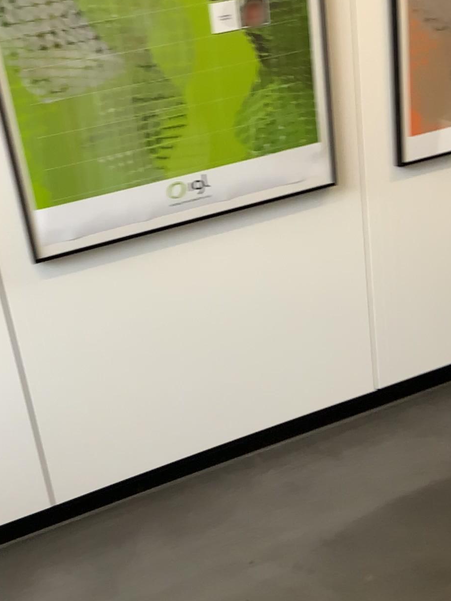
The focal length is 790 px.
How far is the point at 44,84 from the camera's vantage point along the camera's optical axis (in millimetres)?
1911

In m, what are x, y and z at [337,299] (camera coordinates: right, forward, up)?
(0.36, 2.55, 0.01)

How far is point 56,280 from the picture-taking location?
2.14 m

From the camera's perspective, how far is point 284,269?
2.43m

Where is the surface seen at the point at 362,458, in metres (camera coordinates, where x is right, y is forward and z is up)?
(0.43, 2.53, -0.49)

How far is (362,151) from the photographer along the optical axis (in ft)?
7.82

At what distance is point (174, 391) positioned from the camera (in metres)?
2.42

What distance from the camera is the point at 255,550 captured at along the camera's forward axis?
7.34 feet

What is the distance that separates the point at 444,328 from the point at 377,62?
3.24 ft

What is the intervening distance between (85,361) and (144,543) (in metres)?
0.54

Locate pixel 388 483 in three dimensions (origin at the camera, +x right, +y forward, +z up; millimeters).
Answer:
(482, 2407, -540)

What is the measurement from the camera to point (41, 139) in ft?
6.42

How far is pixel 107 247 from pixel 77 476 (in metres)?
0.72

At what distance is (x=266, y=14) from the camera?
2.07m

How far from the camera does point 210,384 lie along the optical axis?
97.1 inches

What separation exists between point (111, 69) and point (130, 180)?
30 cm

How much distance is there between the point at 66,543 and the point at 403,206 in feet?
4.74
